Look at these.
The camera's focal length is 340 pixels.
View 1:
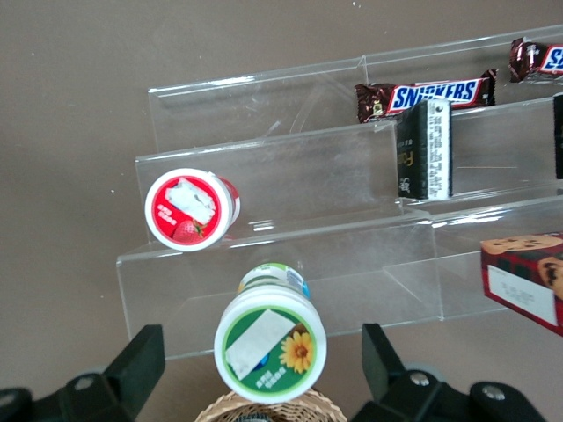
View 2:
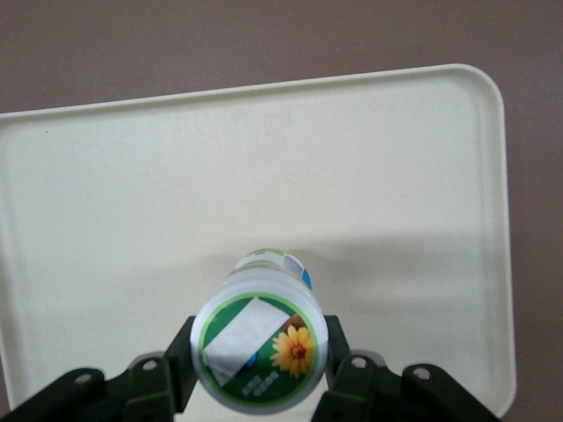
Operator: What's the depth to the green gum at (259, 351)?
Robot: 0.126 metres.
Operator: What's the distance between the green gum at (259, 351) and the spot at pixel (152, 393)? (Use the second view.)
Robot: 0.045 metres.
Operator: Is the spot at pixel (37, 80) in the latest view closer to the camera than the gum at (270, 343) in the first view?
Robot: No.
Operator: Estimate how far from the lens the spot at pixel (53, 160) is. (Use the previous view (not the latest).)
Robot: 0.386 metres.
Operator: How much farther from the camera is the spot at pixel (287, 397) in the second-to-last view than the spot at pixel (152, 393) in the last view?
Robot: 0.074 metres.
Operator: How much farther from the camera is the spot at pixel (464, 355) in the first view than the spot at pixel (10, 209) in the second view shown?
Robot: 0.142 metres.
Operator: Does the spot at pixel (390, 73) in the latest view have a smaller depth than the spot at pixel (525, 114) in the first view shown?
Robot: Yes.
